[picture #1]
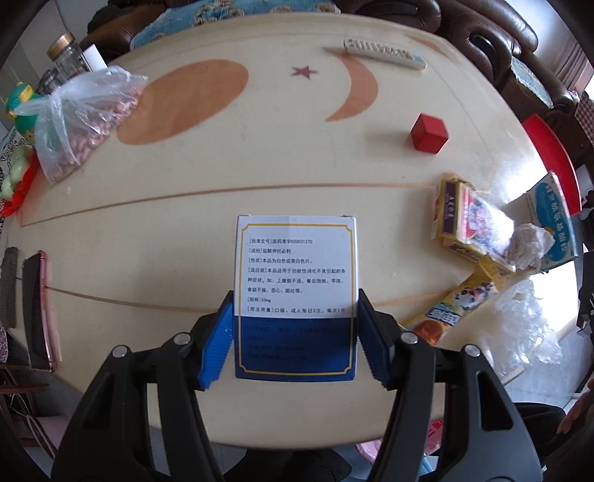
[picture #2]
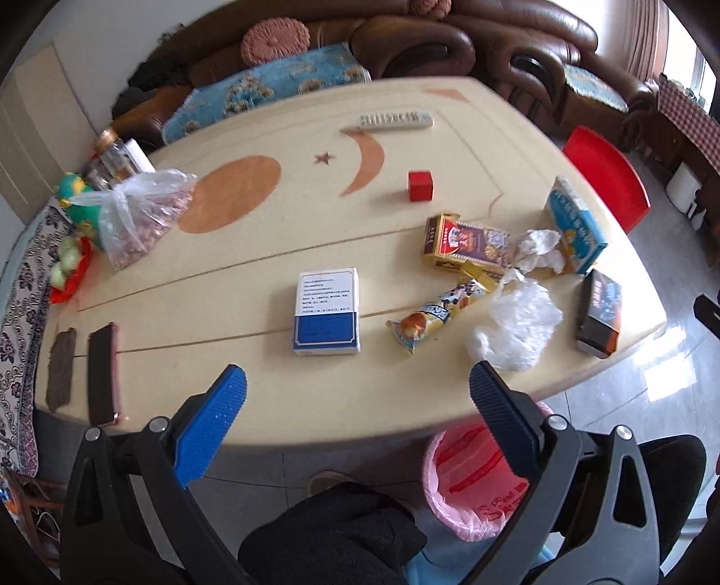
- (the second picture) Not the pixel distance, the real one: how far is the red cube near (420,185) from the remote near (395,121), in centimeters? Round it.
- 21 centimeters
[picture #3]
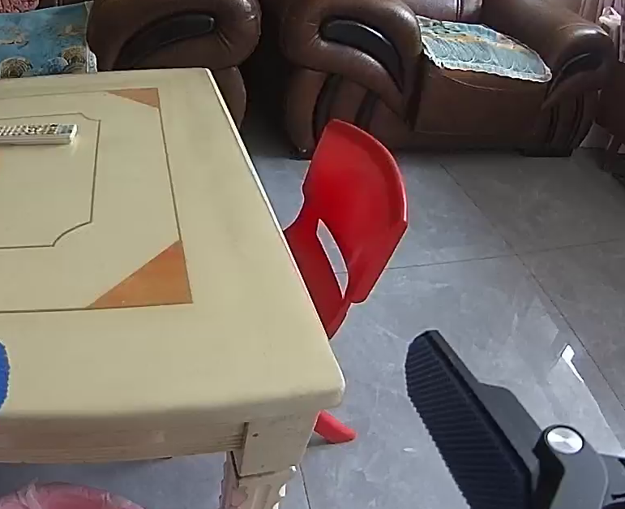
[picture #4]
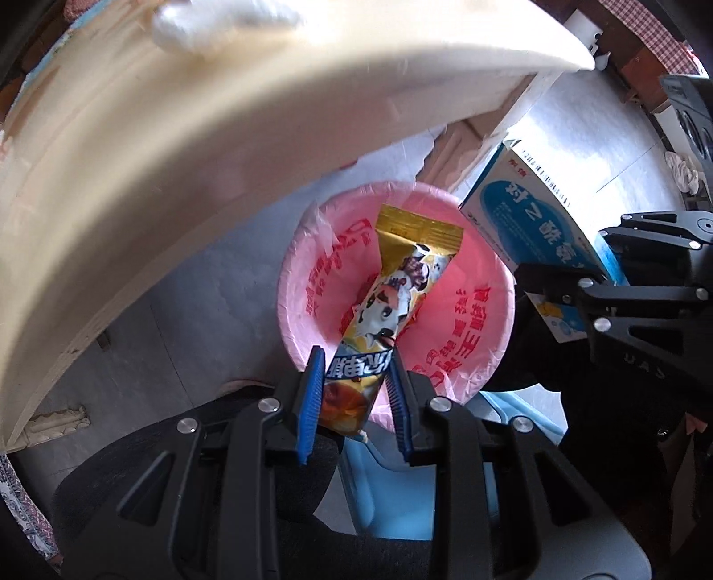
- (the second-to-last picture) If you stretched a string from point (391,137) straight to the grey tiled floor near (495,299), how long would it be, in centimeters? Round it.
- 72 centimeters
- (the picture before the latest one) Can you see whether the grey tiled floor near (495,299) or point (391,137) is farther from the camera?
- Point (391,137)
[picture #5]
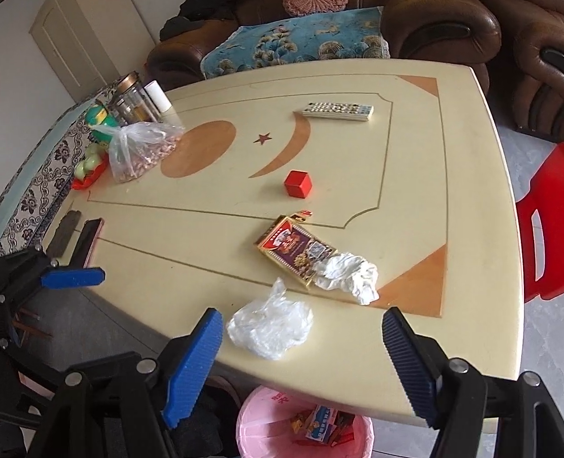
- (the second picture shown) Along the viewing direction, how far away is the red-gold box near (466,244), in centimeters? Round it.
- 28 centimeters
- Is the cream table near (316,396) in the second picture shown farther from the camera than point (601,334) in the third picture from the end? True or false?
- False
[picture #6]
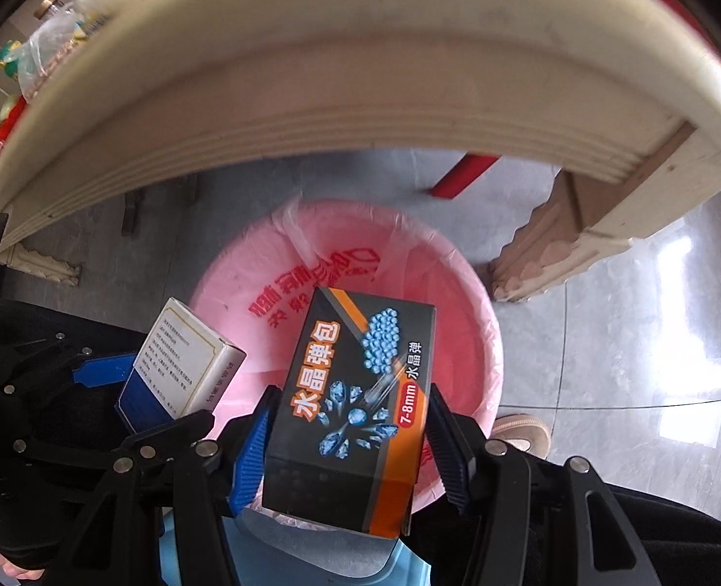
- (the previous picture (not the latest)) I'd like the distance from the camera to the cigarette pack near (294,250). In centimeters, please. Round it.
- 35 centimeters
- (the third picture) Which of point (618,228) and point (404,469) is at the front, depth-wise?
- Point (404,469)
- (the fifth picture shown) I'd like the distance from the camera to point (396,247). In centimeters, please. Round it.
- 33 centimeters
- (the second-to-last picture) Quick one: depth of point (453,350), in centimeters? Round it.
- 24 centimeters
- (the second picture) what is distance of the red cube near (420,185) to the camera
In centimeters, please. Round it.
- 32 centimeters
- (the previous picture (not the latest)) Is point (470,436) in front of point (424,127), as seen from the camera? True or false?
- True
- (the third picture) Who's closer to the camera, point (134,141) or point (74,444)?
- Point (74,444)
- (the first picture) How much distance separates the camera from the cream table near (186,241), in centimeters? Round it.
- 17 centimeters
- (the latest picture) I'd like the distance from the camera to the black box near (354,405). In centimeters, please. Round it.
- 9 centimeters
